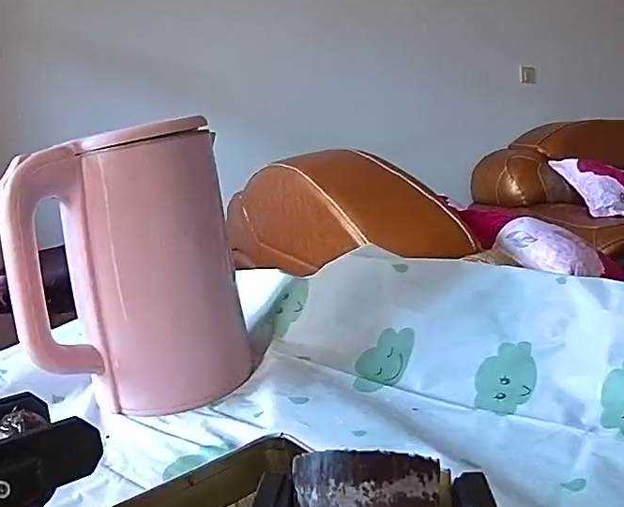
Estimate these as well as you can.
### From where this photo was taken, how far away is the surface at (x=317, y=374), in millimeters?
433 millimeters

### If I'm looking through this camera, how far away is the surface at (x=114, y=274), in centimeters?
40.2 centimeters

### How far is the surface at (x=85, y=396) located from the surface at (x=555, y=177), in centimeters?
239.9 centimeters

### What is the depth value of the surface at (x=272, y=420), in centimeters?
36.9 centimeters

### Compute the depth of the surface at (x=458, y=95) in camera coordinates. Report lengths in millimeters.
2692 millimeters

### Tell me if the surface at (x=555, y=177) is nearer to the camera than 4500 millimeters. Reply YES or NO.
YES

